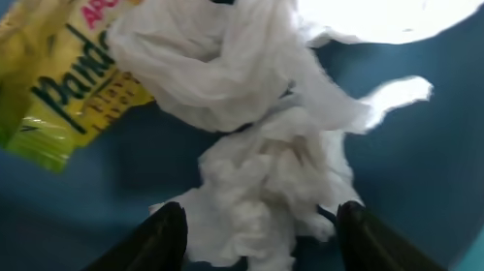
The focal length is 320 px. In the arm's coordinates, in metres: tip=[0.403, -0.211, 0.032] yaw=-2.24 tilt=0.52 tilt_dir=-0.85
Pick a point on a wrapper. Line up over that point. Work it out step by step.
Wrapper: pixel (74, 59)
Spot straight below the gripper: (255, 214)
Offset right in the image ≈ -0.063 m
Offset up in the image ≈ 0.050 m
Image right, in the arm's axes = (cos(yaw), sin(yaw)) = (cos(-2.24), sin(-2.24)) = (-0.620, -0.784)
Image up, in the arm's axes = (-sin(yaw), cos(yaw)) = (0.784, -0.620)
Move = offset right · image right + offset up · image up = -0.063 · (-0.620, -0.784) + 0.050 · (0.784, -0.620) = (0.078, 0.018) m
Goal = tip + move = (0.403, -0.211) + (0.078, 0.018) = (0.481, -0.193) m
Length of the move = √(0.078² + 0.018²) = 0.080 m
Already lined up (within 0.02 m)? 0.080 ≥ 0.02, so no
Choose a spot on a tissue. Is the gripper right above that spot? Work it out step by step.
Tissue: pixel (267, 127)
Spot straight below the gripper: (255, 214)
Offset right in the image ≈ 0.004 m
Offset up in the image ≈ 0.027 m
Image right, in the arm's axes = (cos(yaw), sin(yaw)) = (cos(-2.24), sin(-2.24)) = (-0.620, -0.784)
Image up, in the arm's axes = (-sin(yaw), cos(yaw)) = (0.784, -0.620)
Move = offset right · image right + offset up · image up = 0.004 · (-0.620, -0.784) + 0.027 · (0.784, -0.620) = (0.019, -0.020) m
Goal = tip + move = (0.403, -0.211) + (0.019, -0.020) = (0.422, -0.231) m
Length of the move = √(0.019² + (-0.020)²) = 0.028 m
Lined up (within 0.02 m)? 0.028 ≥ 0.02, so no
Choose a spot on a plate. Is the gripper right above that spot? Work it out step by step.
Plate: pixel (451, 175)
Spot straight below the gripper: (255, 214)
Offset right in the image ≈ 0.061 m
Offset up in the image ≈ 0.013 m
Image right, in the arm's axes = (cos(yaw), sin(yaw)) = (cos(-2.24), sin(-2.24)) = (-0.620, -0.784)
Image up, in the arm's axes = (-sin(yaw), cos(yaw)) = (0.784, -0.620)
Move = offset right · image right + offset up · image up = 0.061 · (-0.620, -0.784) + 0.013 · (0.784, -0.620) = (-0.028, -0.056) m
Goal = tip + move = (0.403, -0.211) + (-0.028, -0.056) = (0.375, -0.267) m
Length of the move = √((-0.028)² + (-0.056)²) = 0.063 m
Lined up (within 0.02 m)? 0.063 ≥ 0.02, so no
